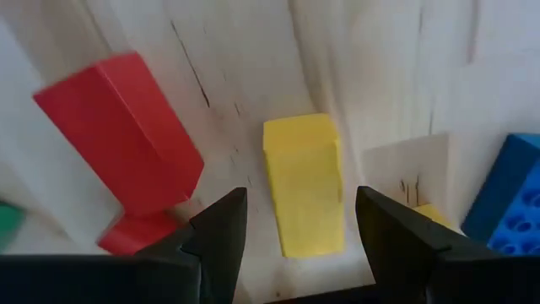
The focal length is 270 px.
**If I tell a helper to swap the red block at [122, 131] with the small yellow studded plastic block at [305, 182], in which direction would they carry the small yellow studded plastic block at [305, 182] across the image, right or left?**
Left.

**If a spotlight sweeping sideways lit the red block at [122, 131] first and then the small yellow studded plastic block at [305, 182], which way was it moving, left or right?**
Right.

